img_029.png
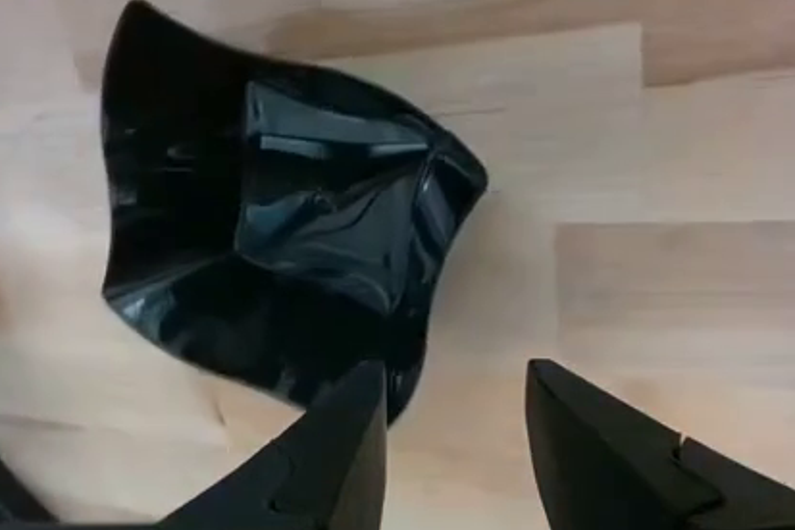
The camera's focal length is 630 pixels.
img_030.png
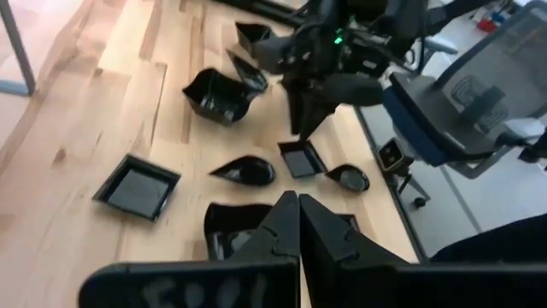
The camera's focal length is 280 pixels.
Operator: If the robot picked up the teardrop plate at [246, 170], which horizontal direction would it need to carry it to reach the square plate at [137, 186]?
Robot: left
